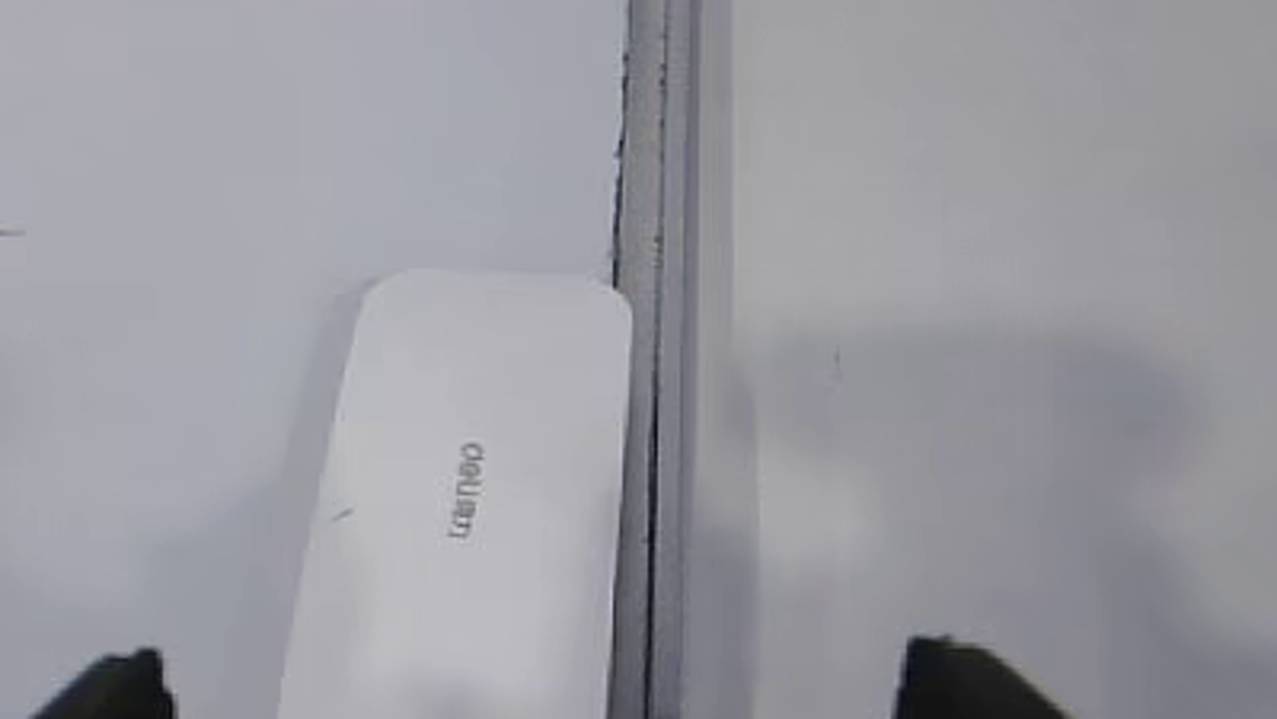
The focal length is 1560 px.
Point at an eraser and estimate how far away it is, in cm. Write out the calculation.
Location: (464, 551)
Edges: (308, 545), (613, 573)
Apparent size = √((613 − 308)² + (573 − 545)²) = 306 px
Physical size ≈ 6.1 cm
Depth = focal length × physical size / apparent size = 1560 × 6.1 / 306 = 31.1 cm
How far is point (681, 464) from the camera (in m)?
0.36
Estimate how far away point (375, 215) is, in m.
0.41
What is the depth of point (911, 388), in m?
0.38
